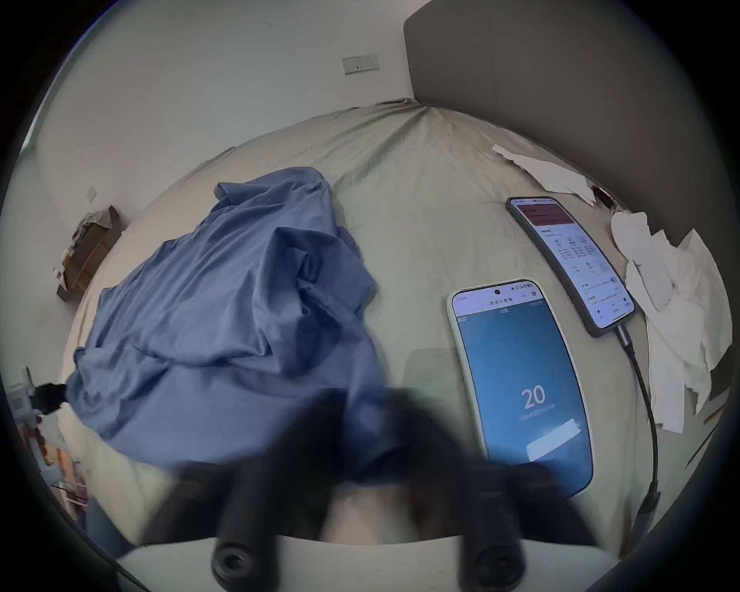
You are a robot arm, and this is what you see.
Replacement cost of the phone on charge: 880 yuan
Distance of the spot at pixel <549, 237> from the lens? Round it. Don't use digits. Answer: fifteen centimetres
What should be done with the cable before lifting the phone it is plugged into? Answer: Unplug it gently by the connector.
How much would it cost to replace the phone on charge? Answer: Replacing it would cost 880 yuan.
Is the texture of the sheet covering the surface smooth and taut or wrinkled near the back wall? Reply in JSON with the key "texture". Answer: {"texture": "wrinkled"}
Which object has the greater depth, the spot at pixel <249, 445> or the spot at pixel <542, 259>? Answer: the spot at pixel <542, 259>
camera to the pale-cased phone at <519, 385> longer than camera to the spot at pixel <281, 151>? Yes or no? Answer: no
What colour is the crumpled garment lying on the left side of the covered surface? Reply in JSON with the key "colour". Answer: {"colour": "blue"}
